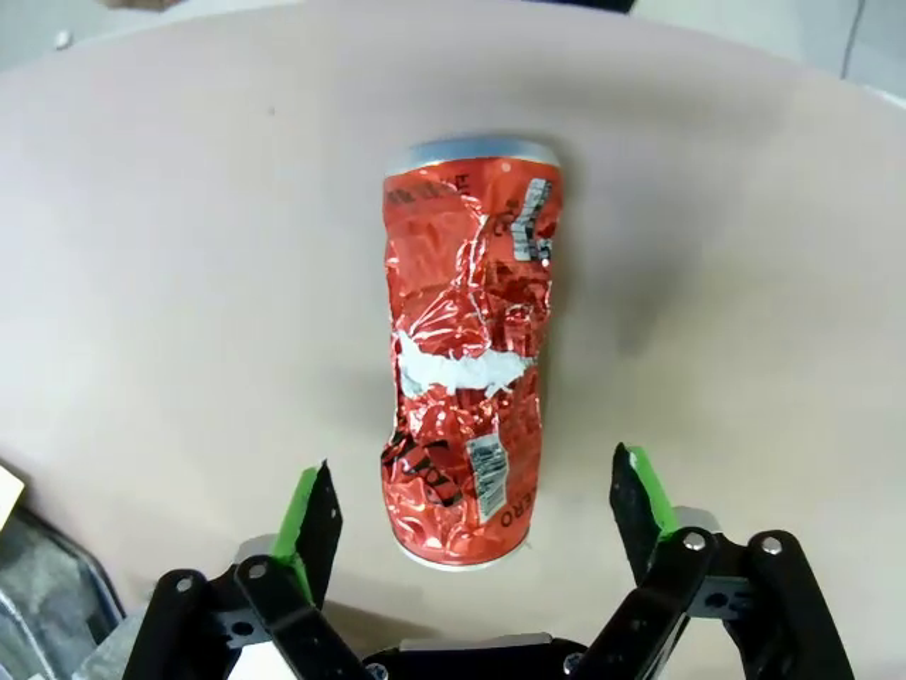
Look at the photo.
breadth of the red can located at column 466, row 404 = 1.7 in.
camera depth of the red can located at column 466, row 404 = 5.7 in.
